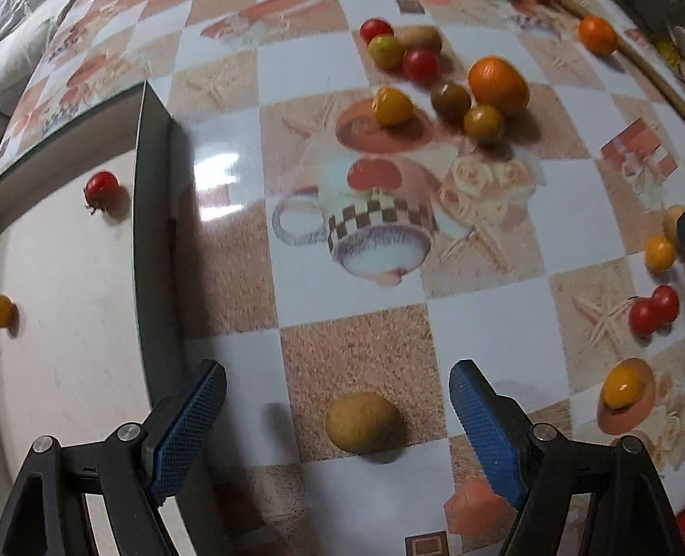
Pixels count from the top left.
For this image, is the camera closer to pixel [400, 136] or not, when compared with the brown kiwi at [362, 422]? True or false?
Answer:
False.
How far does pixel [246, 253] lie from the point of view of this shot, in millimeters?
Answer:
154 millimetres, roughly.
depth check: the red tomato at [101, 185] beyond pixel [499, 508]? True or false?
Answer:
True.
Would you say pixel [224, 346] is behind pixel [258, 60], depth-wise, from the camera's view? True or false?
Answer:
False.
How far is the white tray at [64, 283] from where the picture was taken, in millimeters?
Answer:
It's about 151 millimetres away.
